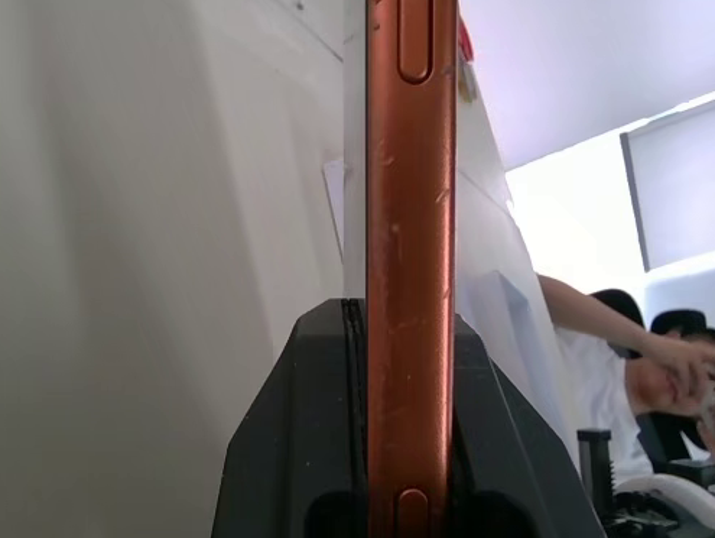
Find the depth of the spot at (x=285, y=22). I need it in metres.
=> The spot at (x=285, y=22) sits about 0.262 metres away.
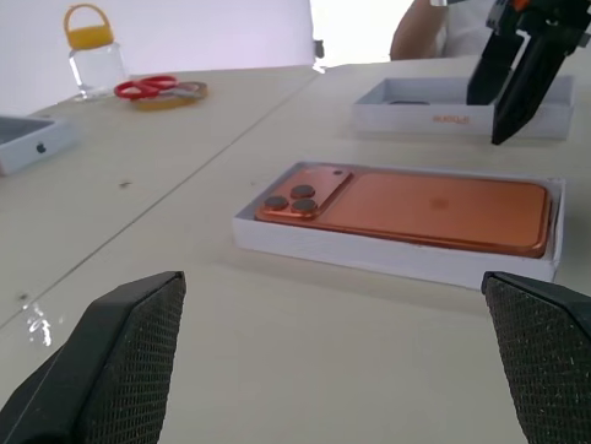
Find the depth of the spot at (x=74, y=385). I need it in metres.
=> The spot at (x=74, y=385) sits about 0.061 metres away.
